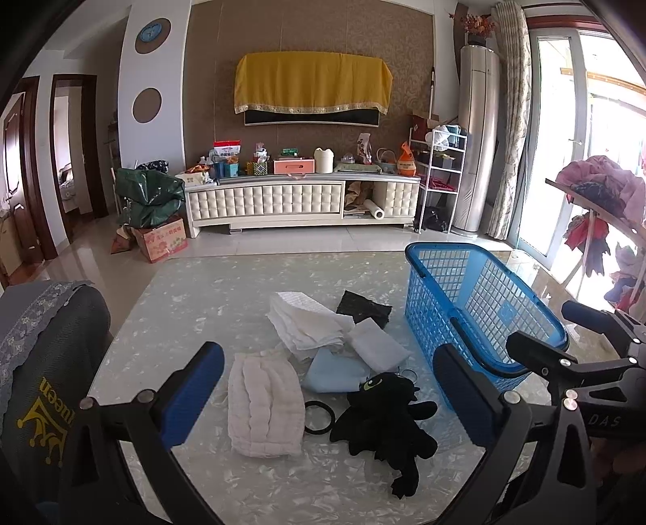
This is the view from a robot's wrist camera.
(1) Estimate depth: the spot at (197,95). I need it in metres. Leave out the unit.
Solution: 1.369
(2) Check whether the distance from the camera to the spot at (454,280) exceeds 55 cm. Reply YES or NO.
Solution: NO
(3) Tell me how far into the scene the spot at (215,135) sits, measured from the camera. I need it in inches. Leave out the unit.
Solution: 61.7
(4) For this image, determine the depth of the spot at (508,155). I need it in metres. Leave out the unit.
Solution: 1.475
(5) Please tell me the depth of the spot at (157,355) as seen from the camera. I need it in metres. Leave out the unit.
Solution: 0.315
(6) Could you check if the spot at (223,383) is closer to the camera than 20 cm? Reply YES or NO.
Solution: NO
